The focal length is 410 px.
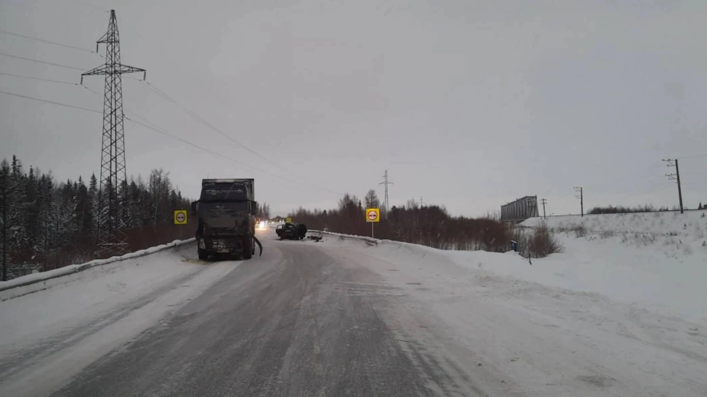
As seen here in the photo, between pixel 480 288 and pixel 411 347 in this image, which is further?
pixel 480 288

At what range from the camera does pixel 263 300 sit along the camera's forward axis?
929cm

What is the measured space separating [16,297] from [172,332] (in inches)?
163

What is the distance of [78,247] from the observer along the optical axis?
68.7 ft

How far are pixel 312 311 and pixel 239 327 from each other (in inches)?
66.3

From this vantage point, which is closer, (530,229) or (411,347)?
(411,347)

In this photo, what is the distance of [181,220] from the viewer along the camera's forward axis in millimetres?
29953

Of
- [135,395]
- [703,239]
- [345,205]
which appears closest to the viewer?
[135,395]

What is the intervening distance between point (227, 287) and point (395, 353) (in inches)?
287

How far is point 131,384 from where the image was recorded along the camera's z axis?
425cm

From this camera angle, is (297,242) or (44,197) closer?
(297,242)

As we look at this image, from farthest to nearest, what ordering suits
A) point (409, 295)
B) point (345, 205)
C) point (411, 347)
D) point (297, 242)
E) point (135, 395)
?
point (345, 205) > point (297, 242) > point (409, 295) > point (411, 347) > point (135, 395)

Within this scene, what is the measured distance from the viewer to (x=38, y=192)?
250 feet

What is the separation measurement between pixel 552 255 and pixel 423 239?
9.96 metres

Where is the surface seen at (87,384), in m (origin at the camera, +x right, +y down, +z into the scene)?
(-2.81, 1.97, 4.29)

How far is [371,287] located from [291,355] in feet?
19.9

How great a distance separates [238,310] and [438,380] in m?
5.06

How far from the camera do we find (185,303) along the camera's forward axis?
8945mm

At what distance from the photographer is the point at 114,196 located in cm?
2870

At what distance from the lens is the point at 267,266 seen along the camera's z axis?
17172 millimetres

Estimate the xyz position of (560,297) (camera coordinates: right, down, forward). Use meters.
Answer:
(4.37, 2.09, 8.60)

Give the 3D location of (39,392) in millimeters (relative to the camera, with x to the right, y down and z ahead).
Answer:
(-3161, 1957, 4090)

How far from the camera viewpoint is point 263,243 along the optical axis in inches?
1607
